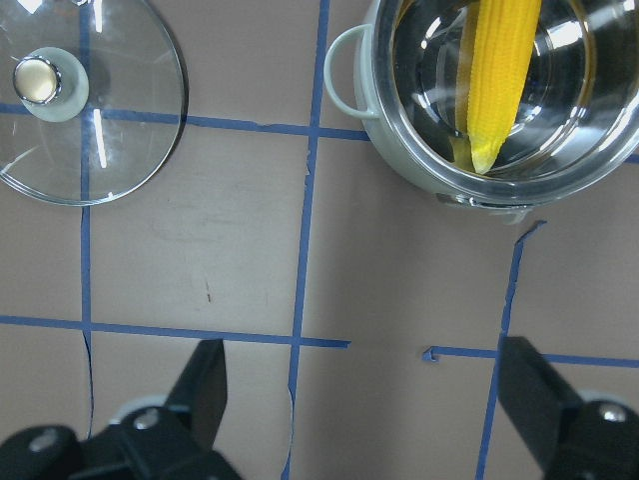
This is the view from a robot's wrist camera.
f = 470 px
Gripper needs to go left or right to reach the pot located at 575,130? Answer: Looks like right.
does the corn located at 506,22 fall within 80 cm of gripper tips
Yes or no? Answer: yes
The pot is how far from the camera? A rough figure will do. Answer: The pot sits about 43 cm away.
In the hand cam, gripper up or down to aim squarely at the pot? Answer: Up in the wrist-cam view.
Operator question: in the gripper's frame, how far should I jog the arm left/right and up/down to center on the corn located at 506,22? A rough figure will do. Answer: Move 14 cm right and 17 cm up.
